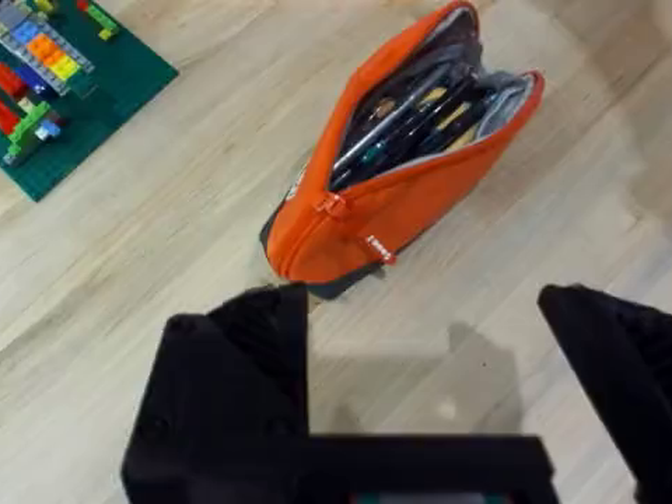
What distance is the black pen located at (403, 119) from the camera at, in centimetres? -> About 39.0 centimetres.
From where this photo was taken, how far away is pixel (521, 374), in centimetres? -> Approximately 37.2 centimetres.
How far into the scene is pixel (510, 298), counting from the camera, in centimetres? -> I'd say 38.7 centimetres.
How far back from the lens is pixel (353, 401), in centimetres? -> 36.4 centimetres.
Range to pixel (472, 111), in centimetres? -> 39.0 centimetres or so.
